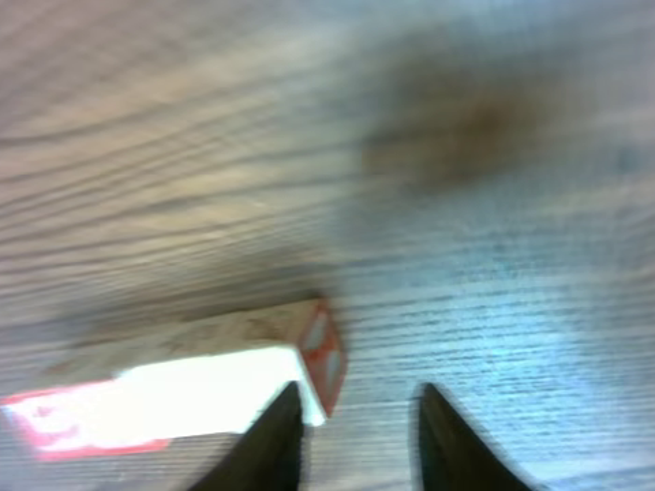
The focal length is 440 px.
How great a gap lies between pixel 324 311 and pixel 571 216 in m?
0.083

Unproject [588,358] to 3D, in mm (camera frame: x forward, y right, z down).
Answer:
(136, 84, 36)

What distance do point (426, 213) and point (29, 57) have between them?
13.8 cm

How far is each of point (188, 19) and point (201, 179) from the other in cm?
4.8

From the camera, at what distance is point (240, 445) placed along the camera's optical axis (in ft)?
0.219

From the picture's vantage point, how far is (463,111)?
0.391 ft

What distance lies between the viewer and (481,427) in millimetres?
157

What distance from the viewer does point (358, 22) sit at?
0.388ft

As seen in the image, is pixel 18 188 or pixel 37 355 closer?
pixel 18 188

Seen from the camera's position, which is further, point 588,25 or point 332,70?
point 332,70

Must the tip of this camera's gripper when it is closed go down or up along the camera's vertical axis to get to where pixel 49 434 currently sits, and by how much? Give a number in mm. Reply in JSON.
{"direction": "down", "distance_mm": 36}

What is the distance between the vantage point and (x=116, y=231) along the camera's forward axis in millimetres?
167

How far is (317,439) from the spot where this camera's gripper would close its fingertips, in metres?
0.096

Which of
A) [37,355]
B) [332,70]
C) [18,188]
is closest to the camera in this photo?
[332,70]

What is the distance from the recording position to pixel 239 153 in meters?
0.142

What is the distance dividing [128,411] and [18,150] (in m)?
0.101

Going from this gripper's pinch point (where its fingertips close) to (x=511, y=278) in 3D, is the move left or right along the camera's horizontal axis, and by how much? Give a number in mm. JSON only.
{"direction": "right", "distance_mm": 50}

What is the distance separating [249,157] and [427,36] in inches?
2.52

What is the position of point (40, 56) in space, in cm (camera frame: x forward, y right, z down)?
(14.8, -9.2, -6.1)

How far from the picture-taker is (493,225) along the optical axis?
0.422 ft

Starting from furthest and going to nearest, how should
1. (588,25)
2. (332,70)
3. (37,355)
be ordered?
(37,355)
(332,70)
(588,25)

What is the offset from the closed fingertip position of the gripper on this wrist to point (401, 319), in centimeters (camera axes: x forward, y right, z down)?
(5.4, 1.9, -0.9)

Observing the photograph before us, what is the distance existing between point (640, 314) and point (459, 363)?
0.058 m

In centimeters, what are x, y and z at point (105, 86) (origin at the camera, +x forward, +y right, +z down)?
(14.6, -7.1, -5.1)

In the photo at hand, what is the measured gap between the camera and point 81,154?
0.519 ft

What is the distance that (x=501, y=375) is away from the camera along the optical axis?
14.7 centimetres
